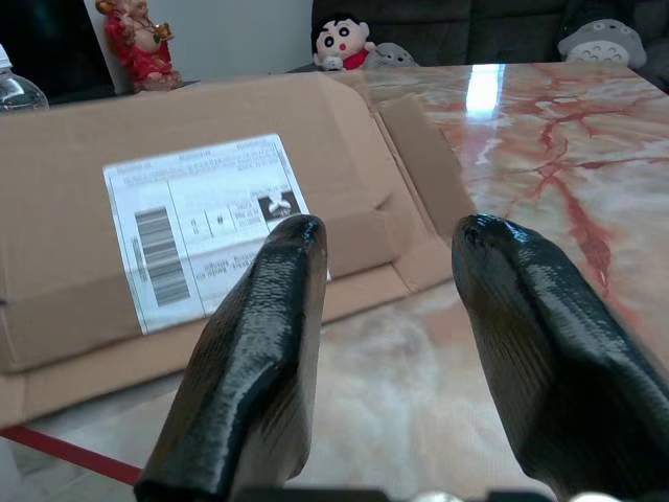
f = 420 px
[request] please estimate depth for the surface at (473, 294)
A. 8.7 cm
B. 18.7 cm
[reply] A
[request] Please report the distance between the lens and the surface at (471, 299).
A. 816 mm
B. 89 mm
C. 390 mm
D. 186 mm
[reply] B
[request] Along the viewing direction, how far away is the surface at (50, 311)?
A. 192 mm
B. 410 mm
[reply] A
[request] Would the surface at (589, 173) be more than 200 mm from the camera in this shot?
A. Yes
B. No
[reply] A
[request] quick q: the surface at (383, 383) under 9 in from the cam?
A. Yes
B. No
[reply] A
